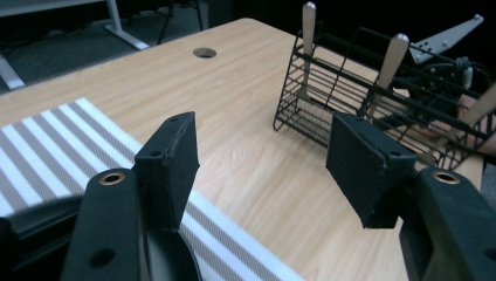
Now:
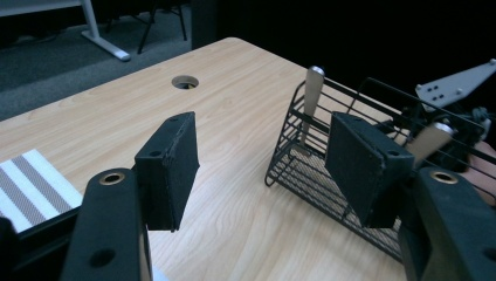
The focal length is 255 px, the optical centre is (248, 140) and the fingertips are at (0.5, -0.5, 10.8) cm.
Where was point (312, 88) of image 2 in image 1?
[307, 23]
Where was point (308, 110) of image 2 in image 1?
[307, 48]
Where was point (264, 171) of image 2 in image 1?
[273, 119]
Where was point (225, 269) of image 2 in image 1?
[238, 184]
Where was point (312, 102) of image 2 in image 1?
[310, 38]
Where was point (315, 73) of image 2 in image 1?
[309, 8]
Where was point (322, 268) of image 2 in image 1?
[319, 189]
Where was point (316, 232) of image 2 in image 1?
[316, 164]
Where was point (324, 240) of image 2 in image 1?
[323, 170]
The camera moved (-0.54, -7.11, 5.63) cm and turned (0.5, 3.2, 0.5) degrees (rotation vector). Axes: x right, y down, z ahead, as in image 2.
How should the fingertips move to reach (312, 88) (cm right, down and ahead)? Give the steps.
Same point in image 1: (307, 23)
Lens distortion: small
Corrected for the turn = (307, 23) rotated by (-0.5, -3.2, -0.5) degrees = (291, 27)
Shift in y = 27 - 88 = -61 px
Pixels from centre = 27 - 140 = -113 px
Depth = (focal length * move down - pixels from centre * move ahead) / shift = (255 * (-7.11) - (-113) * 5.63) / (-61) = (-1813.05 - (-636.19)) / (-61) = -1176.86 / (-61) = 19.3 cm
Right of the camera = (x - centre x) * depth / focal length = (312 - 248) * 19.3 / 255 = 4.8 cm
Down from the camera = (y - centre y) * depth / focal length = (88 - 140) * 19.3 / 255 = -3.9 cm
From the fingertips = (right, down, depth) - fingertips = (4.8, -3.9, 19.3) - (0.5, -0.5, 10.8) = (4.3, -3.4, 8.5) cm
Between the fingers? no
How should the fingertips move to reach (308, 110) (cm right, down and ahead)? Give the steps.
Same point in image 1: (307, 48)
Lens distortion: small
Corrected for the turn = (307, 48) rotated by (-0.5, -3.2, -0.5) degrees = (291, 51)
Shift in y = 51 - 110 = -59 px
Pixels from centre = 51 - 140 = -89 px
Depth = (focal length * move down - pixels from centre * move ahead) / shift = (255 * (-7.11) - (-89) * 5.63) / (-59) = (-1813.05 - (-501.07)) / (-59) = -1311.98 / (-59) = 22.2 cm
Right of the camera = (x - centre x) * depth / focal length = (308 - 248) * 22.2 / 255 = 5.2 cm
Down from the camera = (y - centre y) * depth / focal length = (110 - 140) * 22.2 / 255 = -2.6 cm
From the fingertips = (right, down, depth) - fingertips = (5.2, -2.6, 22.2) - (0.5, -0.5, 10.8) = (4.7, -2.1, 11.4) cm
Between the fingers? no
